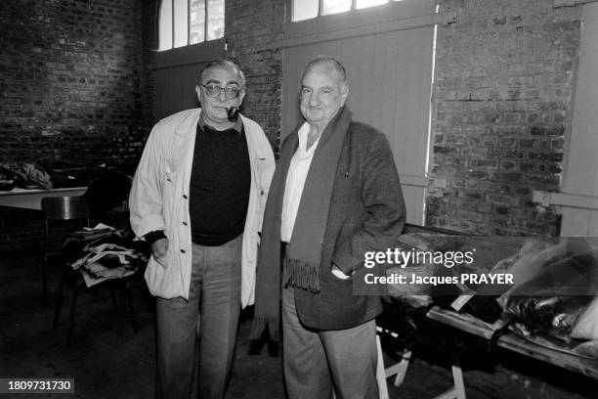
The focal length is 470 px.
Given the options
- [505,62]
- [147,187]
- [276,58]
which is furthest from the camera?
[276,58]

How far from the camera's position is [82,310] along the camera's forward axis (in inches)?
170

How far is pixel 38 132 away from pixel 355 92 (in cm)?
430

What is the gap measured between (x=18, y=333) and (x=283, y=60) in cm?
350

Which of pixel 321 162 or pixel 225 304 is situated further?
pixel 225 304

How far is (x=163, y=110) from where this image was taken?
6859 mm

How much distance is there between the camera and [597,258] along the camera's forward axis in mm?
2084

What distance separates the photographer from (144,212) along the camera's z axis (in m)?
2.28

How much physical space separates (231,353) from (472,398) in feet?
5.21

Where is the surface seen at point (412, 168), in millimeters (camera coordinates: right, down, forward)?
(947, -256, 3934)

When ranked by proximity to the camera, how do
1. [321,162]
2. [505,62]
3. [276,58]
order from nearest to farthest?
[321,162] → [505,62] → [276,58]

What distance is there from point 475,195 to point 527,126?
0.61 metres

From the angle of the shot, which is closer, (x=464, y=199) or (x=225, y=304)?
(x=225, y=304)

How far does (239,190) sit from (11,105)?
499 centimetres

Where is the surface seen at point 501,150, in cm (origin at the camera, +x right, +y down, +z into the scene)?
(146, -36, 341)

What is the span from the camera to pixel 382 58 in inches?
159

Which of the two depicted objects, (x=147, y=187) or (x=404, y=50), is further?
(x=404, y=50)

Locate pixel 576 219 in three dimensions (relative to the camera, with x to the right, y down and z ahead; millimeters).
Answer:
(1836, 133, 3135)

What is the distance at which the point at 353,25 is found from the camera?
4.26 metres

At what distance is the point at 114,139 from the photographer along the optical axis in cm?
684

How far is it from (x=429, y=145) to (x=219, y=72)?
214 cm

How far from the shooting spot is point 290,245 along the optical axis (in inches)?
76.7

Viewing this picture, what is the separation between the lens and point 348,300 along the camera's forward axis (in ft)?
6.21
